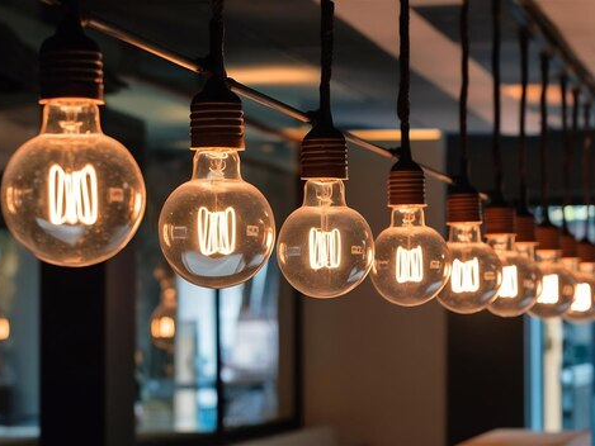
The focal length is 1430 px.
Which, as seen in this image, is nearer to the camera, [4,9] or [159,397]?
[4,9]

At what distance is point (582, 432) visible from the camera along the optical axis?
6273mm

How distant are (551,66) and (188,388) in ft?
7.46

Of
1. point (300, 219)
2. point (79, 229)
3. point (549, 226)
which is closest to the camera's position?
point (79, 229)

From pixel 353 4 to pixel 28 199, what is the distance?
385 centimetres

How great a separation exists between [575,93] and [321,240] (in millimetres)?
4636

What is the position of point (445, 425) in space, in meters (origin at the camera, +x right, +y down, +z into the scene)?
(0.94, 1.28, 9.03)

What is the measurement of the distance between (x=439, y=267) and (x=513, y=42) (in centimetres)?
337

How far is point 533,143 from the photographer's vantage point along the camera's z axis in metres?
8.93

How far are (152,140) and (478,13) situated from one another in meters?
1.66

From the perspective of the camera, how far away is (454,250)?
3245mm

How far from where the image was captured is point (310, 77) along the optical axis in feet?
23.2

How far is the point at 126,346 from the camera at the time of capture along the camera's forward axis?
18.6 ft

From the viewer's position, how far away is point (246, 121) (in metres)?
7.57

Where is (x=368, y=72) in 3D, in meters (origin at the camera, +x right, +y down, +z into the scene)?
(0.34, -0.71, 6.80)

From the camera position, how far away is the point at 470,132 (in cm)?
898

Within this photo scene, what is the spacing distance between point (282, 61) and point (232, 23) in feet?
2.60

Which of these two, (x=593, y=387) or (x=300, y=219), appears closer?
(x=300, y=219)

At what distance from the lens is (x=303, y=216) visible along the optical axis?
2.26 metres

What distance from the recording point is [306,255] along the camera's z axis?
7.27 ft

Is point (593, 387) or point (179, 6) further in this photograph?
point (593, 387)

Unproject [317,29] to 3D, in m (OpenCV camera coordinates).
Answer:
(0.08, -0.78, 5.79)

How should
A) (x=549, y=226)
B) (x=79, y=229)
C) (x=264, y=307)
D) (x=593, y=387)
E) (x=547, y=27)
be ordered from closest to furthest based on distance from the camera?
1. (x=79, y=229)
2. (x=549, y=226)
3. (x=547, y=27)
4. (x=264, y=307)
5. (x=593, y=387)
